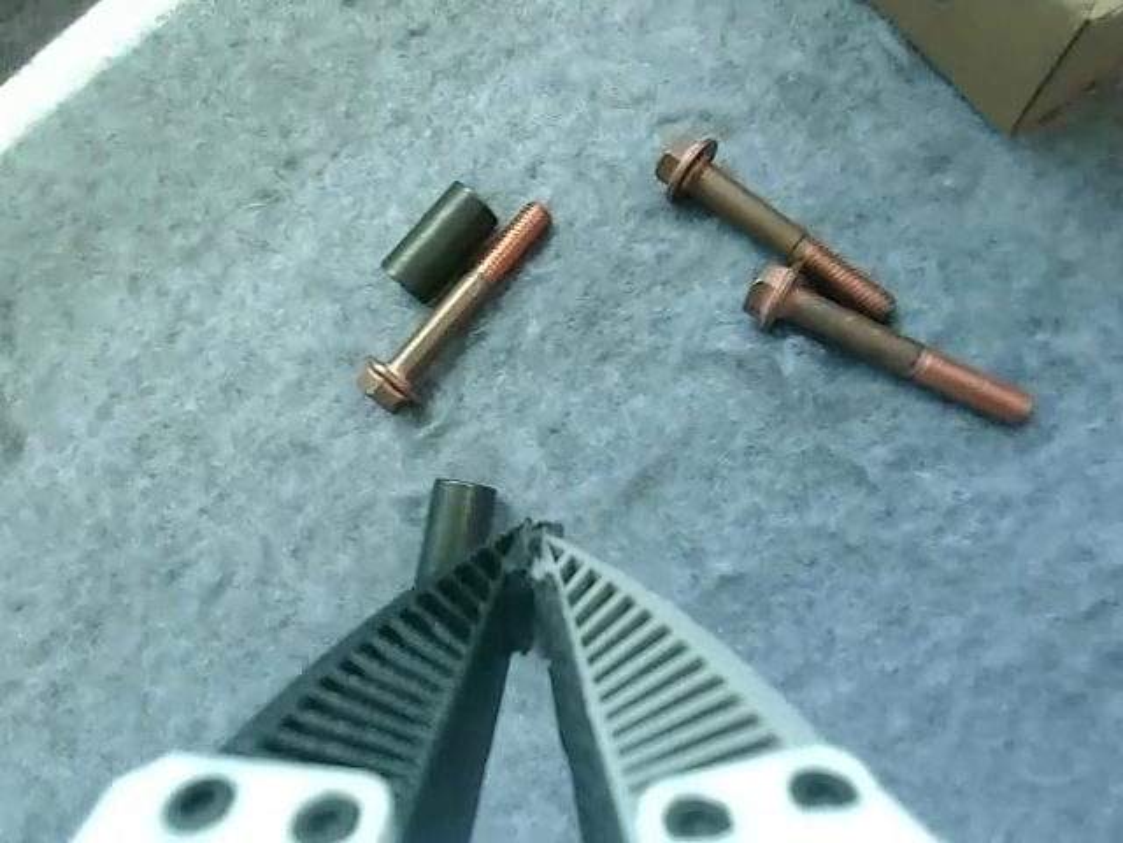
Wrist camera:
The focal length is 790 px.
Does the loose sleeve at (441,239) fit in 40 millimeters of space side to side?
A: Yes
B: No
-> A
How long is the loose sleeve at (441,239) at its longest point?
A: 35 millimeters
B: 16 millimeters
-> A
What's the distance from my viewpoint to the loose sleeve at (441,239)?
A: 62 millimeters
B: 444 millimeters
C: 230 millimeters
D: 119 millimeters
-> C
